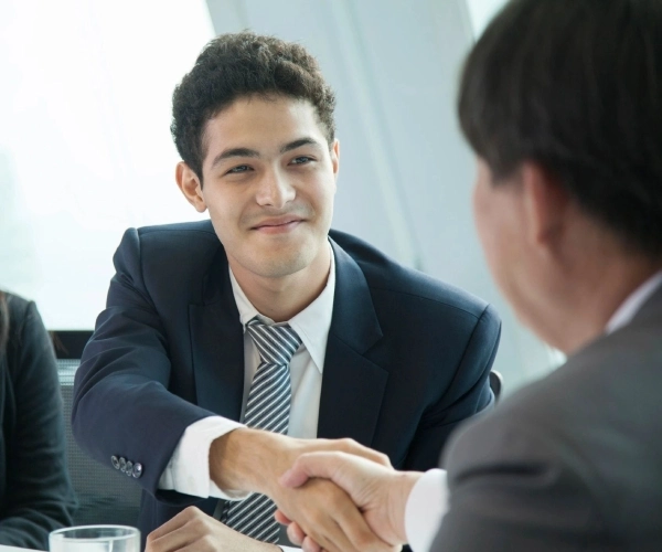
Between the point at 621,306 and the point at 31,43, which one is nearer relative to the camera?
the point at 621,306

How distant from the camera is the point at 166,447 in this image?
5.94 feet

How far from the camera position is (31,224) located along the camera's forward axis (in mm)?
4289

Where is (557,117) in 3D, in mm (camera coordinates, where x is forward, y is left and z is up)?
(799, -190, 133)

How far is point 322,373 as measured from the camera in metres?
2.19

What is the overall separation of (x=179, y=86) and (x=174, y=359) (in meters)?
0.69

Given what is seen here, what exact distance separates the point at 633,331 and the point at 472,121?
9.9 inches

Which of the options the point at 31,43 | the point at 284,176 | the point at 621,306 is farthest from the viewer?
the point at 31,43

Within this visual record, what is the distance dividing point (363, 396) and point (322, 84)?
2.46ft

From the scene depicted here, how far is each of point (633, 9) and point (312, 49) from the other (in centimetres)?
293

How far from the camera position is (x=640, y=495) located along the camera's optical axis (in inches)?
26.2

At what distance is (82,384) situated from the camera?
2135 millimetres

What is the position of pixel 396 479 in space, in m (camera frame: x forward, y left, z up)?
(1.57, -0.11, -0.34)

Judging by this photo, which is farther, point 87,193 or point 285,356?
point 87,193

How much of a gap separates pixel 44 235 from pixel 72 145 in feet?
1.48

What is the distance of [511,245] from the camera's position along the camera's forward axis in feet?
2.90

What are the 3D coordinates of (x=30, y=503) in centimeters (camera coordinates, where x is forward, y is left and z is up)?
(222, 70, -53)

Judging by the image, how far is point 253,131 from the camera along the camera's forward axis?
7.10 feet

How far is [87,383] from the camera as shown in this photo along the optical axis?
2.10 m

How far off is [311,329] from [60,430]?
680mm

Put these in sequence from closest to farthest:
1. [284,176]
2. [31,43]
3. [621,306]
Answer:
[621,306] < [284,176] < [31,43]

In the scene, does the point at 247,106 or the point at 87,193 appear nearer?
the point at 247,106

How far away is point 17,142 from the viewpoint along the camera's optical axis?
4.18 meters
